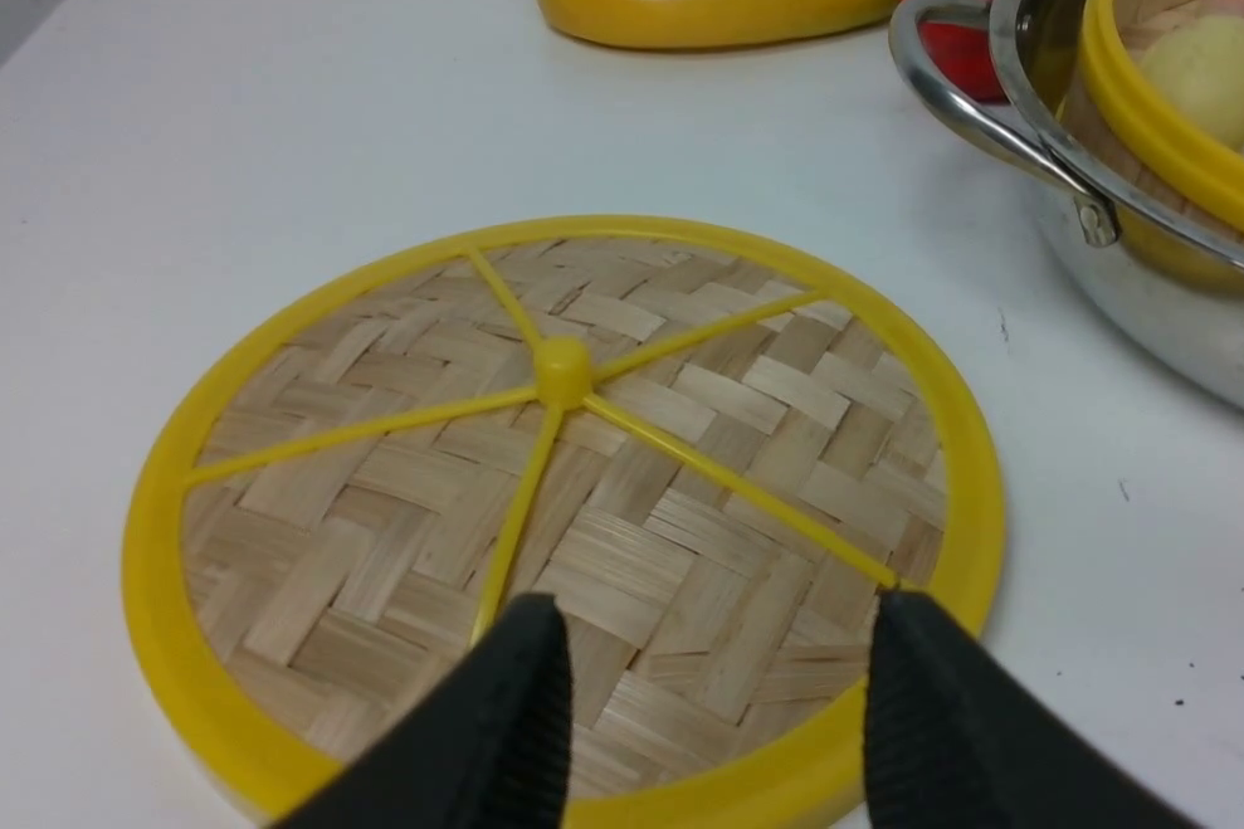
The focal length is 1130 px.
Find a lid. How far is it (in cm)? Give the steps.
Position in the image: (608, 411)
Edges: (131, 520), (1001, 520)
Apparent size = 1001 − 131 = 870 px
Physical size ≈ 21.3 cm
Depth = focal length × physical size / apparent size = 1130 × 21.3 / 870 = 27.7 cm
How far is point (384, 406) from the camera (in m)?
0.294
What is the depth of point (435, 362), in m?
0.304
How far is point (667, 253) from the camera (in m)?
0.355
